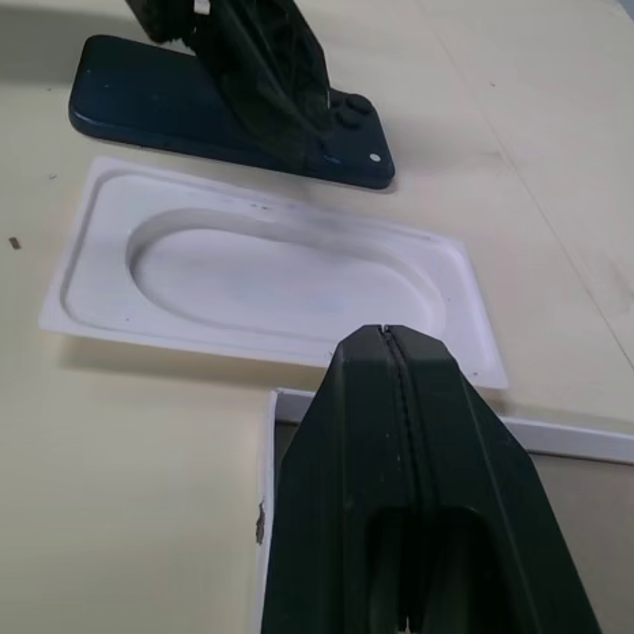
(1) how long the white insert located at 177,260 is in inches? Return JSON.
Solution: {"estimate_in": 7.0}
